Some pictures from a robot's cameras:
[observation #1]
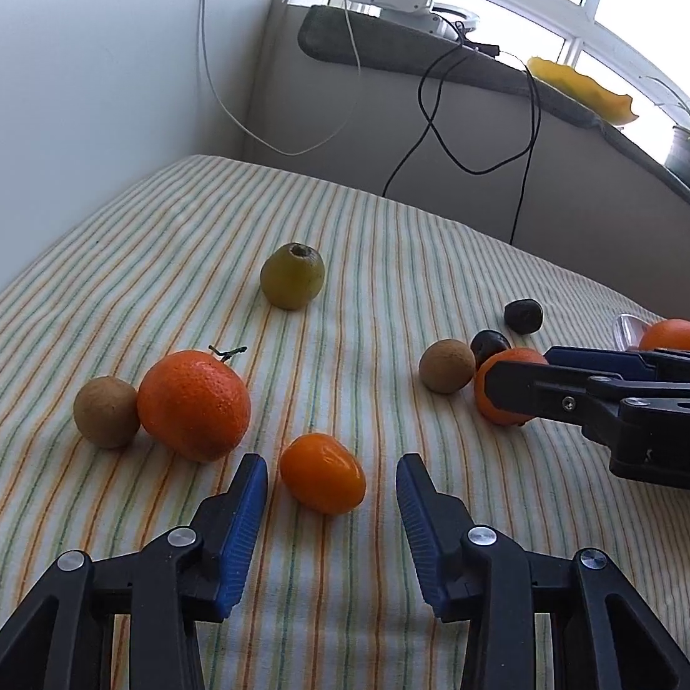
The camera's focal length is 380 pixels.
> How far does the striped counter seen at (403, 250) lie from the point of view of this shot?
0.266 meters.
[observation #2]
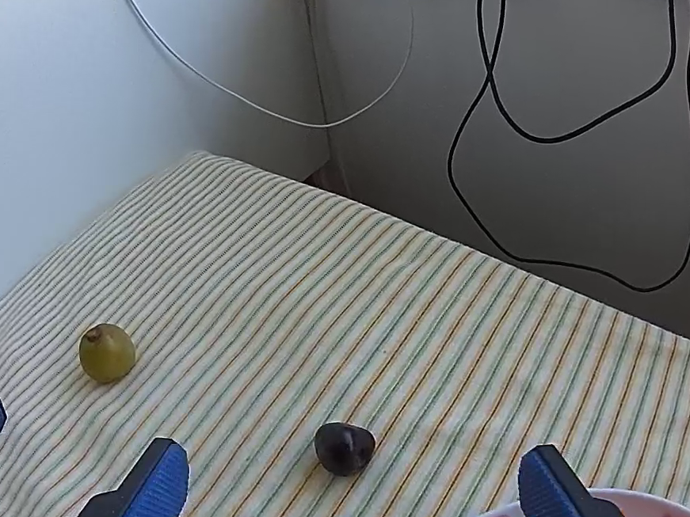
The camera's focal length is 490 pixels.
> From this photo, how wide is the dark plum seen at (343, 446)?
0.027 meters.
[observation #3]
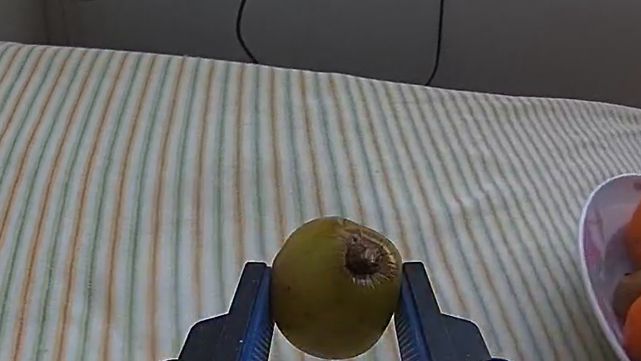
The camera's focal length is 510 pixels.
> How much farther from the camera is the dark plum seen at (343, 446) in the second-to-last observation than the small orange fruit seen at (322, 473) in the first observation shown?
0.085 meters.
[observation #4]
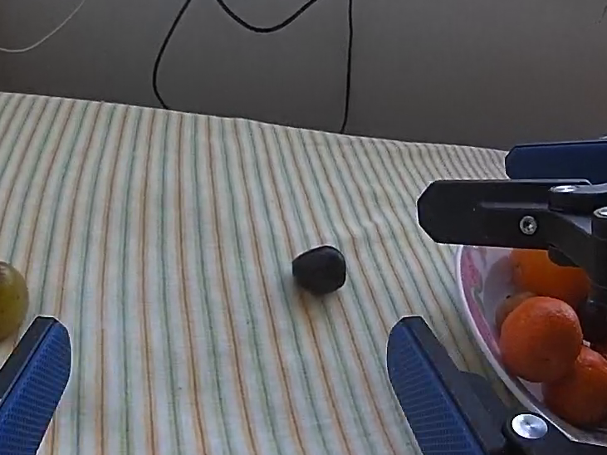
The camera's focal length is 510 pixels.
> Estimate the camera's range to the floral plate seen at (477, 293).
0.228 meters.
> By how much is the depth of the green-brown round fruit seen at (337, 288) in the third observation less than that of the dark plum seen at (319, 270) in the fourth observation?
0.125 meters.
